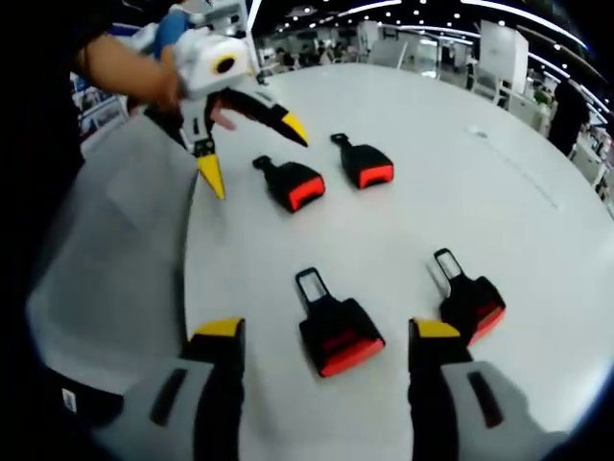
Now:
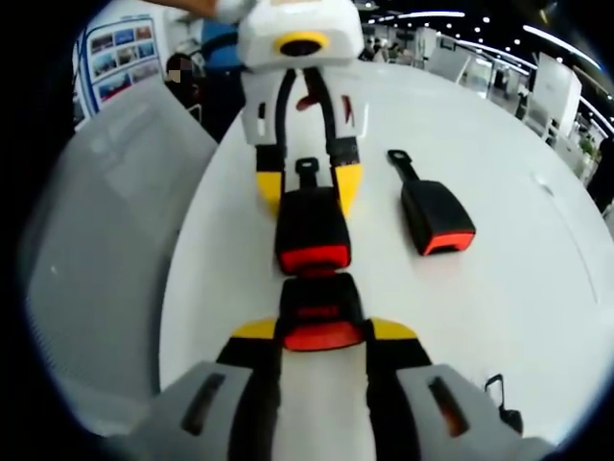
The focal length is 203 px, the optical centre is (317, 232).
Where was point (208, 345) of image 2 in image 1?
[226, 281]
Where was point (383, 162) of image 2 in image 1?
[327, 144]
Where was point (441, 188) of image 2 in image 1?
[368, 147]
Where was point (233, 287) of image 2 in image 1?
[238, 239]
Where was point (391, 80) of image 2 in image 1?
[334, 78]
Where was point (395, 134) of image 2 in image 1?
[336, 123]
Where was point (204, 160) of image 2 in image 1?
[192, 174]
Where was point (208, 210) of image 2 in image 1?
[207, 203]
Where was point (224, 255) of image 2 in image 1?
[227, 224]
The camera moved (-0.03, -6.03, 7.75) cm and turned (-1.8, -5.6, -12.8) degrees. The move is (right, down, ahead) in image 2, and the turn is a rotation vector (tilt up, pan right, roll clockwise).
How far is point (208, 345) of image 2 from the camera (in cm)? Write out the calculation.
Match in image 1: (226, 281)
Lens distortion: too large to triangulate
Depth ≈ 11.9 cm
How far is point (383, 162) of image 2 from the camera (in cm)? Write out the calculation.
Match in image 1: (327, 144)
Lens distortion: too large to triangulate
Depth ≈ 22.7 cm
